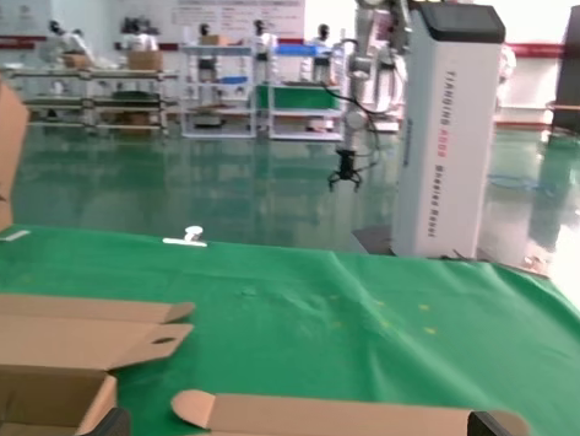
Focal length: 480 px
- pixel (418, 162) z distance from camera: 59 inches
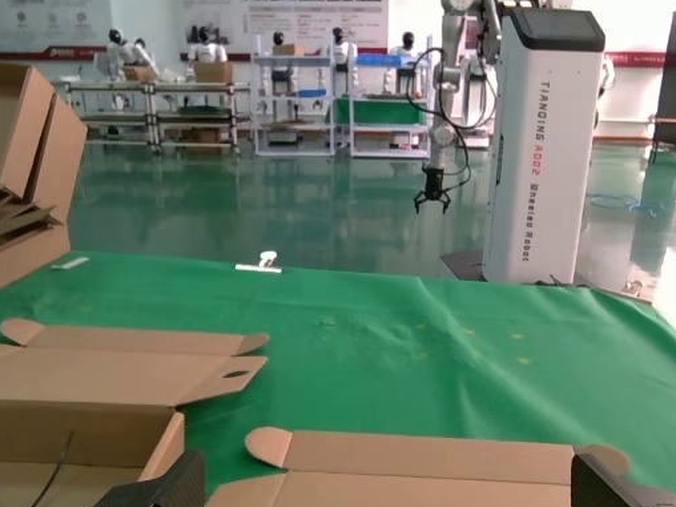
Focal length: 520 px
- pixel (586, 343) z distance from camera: 23 inches
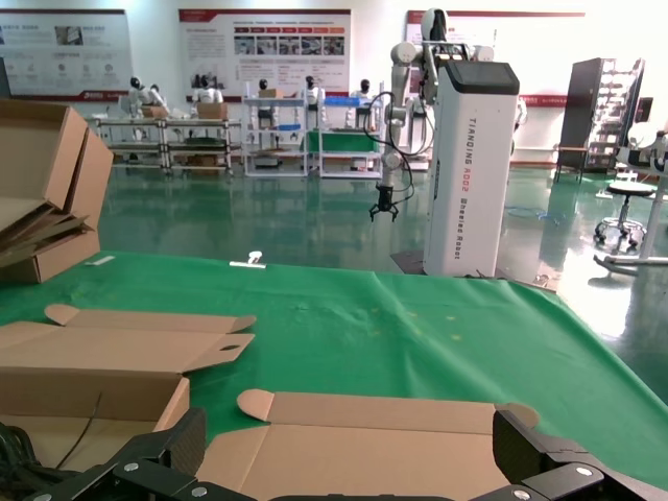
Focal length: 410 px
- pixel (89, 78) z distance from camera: 209 inches
